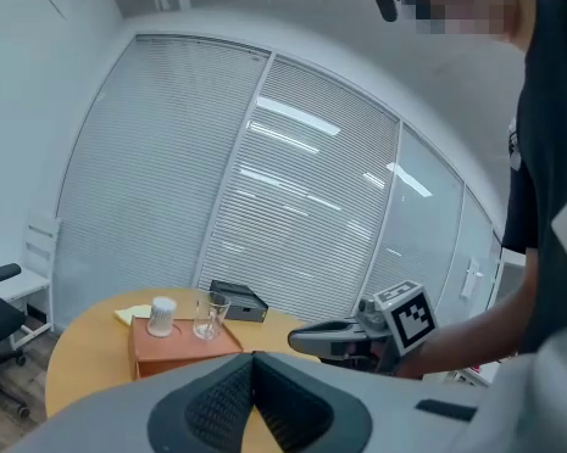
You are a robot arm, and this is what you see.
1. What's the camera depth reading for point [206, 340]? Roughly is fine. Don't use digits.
Thirty-five centimetres
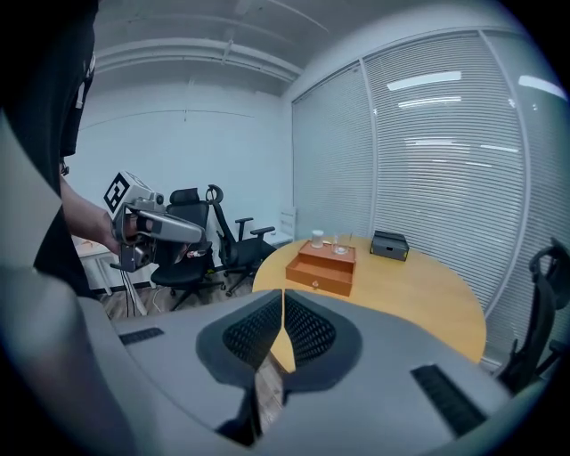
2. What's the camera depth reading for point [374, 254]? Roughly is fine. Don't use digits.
Sixty-six centimetres
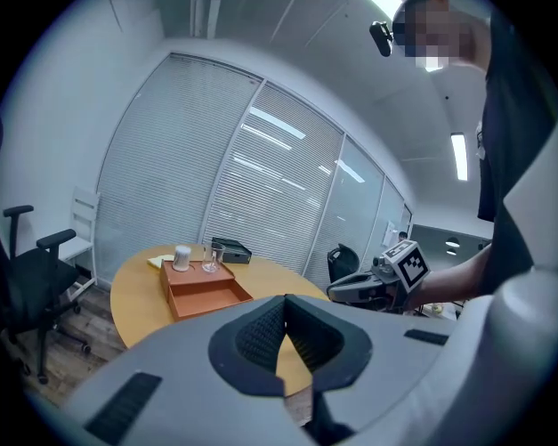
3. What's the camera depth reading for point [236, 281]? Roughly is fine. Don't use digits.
Forty-seven centimetres
